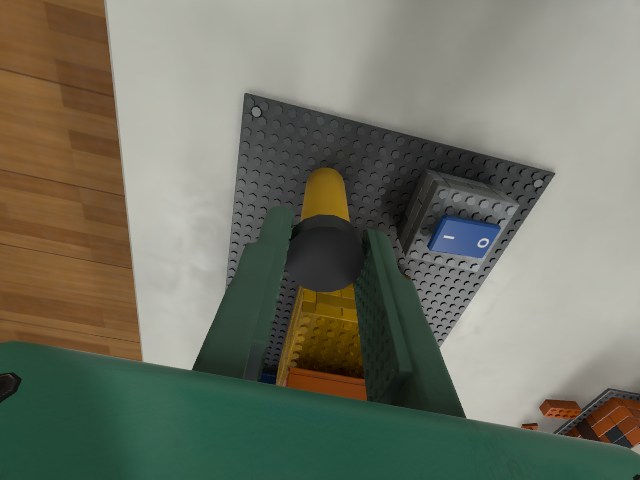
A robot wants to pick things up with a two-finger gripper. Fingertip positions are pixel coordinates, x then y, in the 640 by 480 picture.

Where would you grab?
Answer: [[422, 263], [482, 161]]

